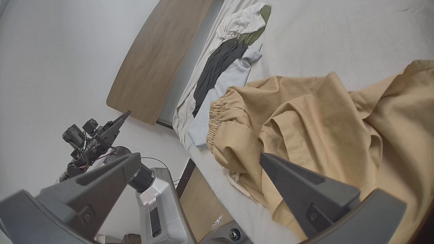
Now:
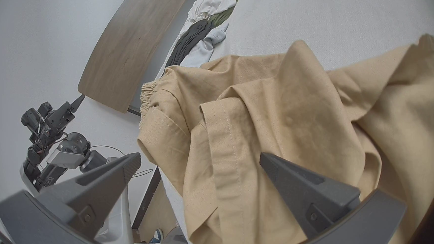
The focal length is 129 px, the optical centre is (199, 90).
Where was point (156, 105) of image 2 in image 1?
[233, 119]
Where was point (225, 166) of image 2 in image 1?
[296, 154]
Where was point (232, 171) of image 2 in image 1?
[300, 157]
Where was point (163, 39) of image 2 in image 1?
[187, 53]
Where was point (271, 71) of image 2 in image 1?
[310, 89]
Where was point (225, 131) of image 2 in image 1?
[292, 134]
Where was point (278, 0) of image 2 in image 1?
[307, 27]
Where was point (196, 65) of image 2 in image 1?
[235, 81]
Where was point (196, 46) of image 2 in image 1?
[232, 63]
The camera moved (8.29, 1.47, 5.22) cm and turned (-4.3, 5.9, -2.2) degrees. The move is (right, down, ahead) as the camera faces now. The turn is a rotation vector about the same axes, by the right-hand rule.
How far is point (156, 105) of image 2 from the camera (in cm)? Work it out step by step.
Match in image 1: (233, 119)
Lens distortion: small
Corrected for the turn = (233, 119) rotated by (4.3, -5.9, 2.2) degrees = (218, 109)
Shift in x = 218 − 156 = 62 px
Pixels from centre = 218 − 199 = 19 px
Depth = (focal length × move right − pixels from centre × move ahead) / shift = (129 × 8.29 − 19 × 5.22) / 62 = (1069.41 − 99.18) / 62 = 970.23 / 62 = 15.6 cm
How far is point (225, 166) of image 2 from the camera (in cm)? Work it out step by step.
Match in image 1: (296, 154)
Lens distortion: too large to triangulate
Depth ≈ 9.2 cm
